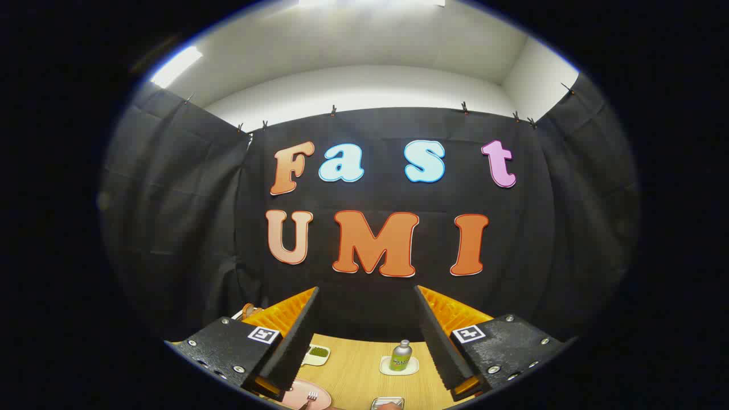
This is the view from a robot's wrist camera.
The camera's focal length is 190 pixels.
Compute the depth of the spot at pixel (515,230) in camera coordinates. 0.673 m
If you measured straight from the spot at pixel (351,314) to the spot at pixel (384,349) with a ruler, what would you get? 0.251 m
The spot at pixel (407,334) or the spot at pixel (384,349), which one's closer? the spot at pixel (384,349)
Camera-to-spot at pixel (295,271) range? 0.861 m
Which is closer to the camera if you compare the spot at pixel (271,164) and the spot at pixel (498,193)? the spot at pixel (498,193)
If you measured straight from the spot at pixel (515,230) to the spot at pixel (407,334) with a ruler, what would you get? 0.743 m
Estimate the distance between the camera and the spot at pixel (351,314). 0.744 m
